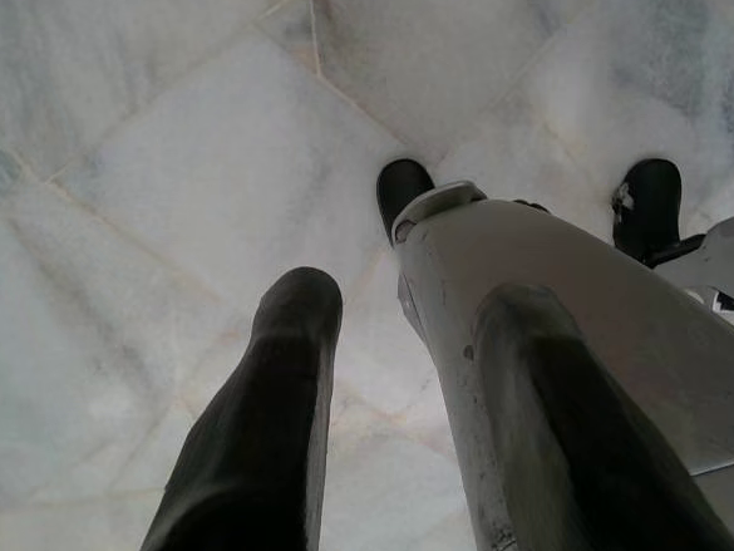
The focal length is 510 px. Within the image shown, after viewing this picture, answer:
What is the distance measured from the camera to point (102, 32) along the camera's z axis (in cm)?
56.6

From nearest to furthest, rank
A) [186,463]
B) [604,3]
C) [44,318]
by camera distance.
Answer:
[186,463] → [604,3] → [44,318]

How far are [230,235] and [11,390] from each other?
36.7cm

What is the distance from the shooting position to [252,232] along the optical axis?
2.029ft

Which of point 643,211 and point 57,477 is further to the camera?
point 57,477

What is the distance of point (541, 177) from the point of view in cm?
60.4

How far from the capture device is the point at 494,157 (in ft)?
1.963

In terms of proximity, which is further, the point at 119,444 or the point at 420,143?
the point at 119,444

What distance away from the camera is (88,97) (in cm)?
58.2

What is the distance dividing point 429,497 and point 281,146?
19.99 inches

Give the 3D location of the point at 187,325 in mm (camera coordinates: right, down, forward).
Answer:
(-228, 64, 647)

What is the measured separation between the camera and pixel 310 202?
610 millimetres

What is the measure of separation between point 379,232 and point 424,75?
185 millimetres

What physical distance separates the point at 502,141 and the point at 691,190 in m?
0.240

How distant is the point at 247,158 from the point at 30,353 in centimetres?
38.4

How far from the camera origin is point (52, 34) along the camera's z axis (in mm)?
567

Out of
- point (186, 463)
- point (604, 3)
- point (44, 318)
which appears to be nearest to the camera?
point (186, 463)

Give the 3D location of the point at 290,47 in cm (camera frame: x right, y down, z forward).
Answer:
(-8.5, -25.4, 57.0)

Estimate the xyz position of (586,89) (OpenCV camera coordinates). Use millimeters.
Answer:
(251, -212, 581)

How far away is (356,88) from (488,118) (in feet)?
0.508

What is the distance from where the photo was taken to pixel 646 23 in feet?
1.854

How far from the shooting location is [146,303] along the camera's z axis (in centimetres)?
64.1

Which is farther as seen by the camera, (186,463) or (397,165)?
(397,165)
